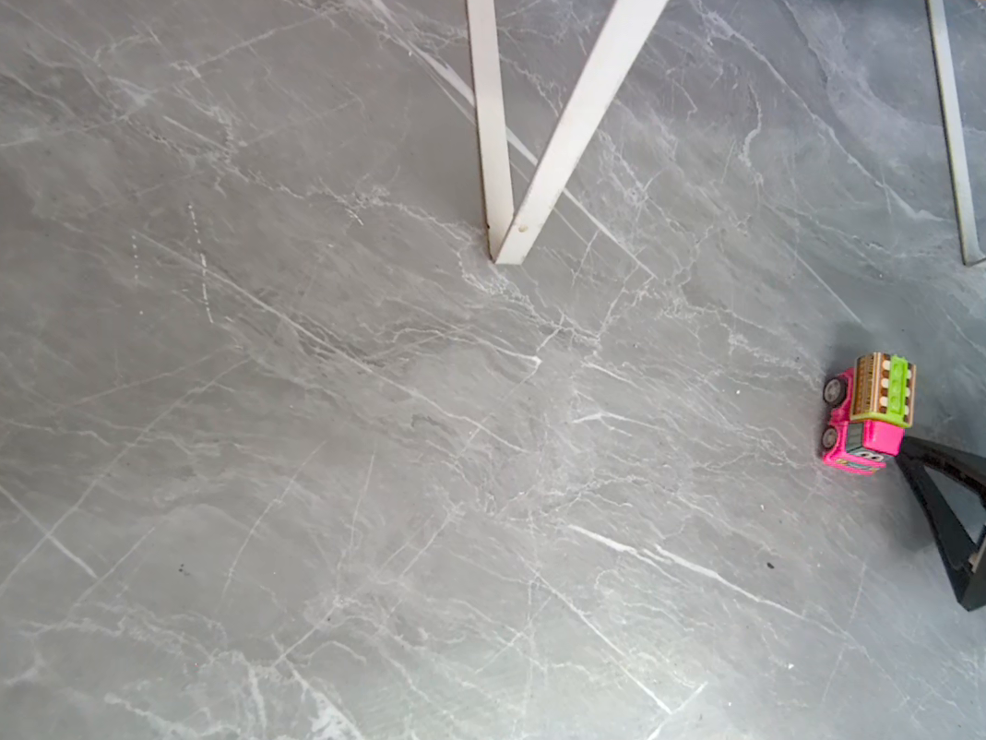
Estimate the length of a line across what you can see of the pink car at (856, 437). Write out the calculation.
True size ≈ 4.3 cm
Edge pixels: (823, 397), (883, 468)
Size in pixels = √((883 − 823)² + (468 − 397)²) = 93 px
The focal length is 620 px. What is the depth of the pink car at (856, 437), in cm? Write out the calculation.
Distance from the camera = focal length × true size ÷ size in pixels = 620 × 4.3 ÷ 93 = 28.7 cm
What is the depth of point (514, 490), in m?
0.253
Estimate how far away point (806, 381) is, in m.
0.311
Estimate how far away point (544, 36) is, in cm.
28.0
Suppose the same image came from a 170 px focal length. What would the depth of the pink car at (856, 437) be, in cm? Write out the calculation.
Distance from the camera = focal length × true size ÷ size in pixels = 170 × 4.3 ÷ 93 = 7.9 cm
